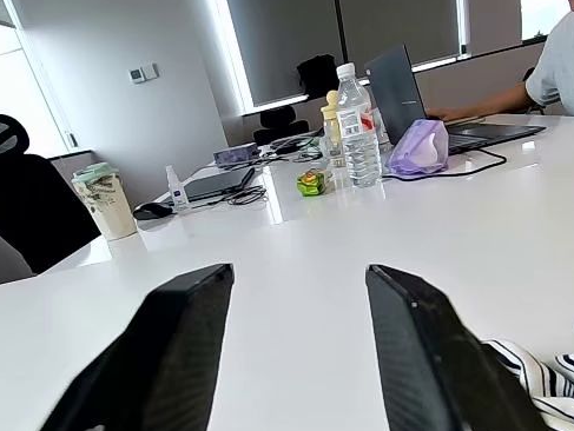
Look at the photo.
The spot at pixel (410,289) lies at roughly 73 mm from the camera.
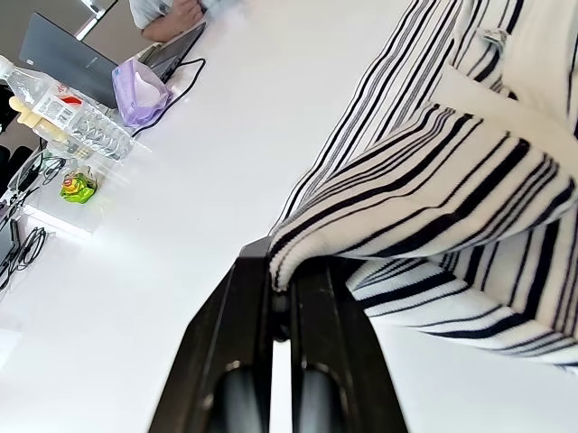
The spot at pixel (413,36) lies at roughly 260 mm from the camera.
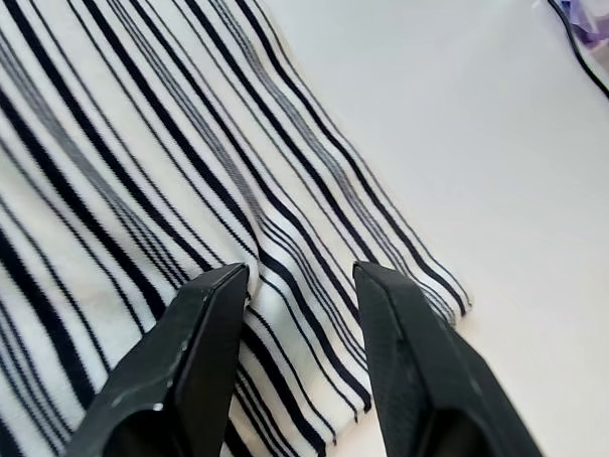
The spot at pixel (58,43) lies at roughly 103 mm from the camera.
